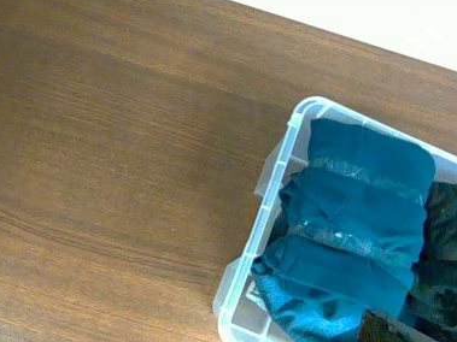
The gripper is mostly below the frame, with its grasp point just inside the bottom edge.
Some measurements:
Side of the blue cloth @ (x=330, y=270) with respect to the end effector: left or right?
The blue cloth @ (x=330, y=270)? right.
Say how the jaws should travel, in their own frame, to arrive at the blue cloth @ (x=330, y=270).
The gripper should go 15.5 centimeters right, 16.0 centimeters down and 23.7 centimeters forward.
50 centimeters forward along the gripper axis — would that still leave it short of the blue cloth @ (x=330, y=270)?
no
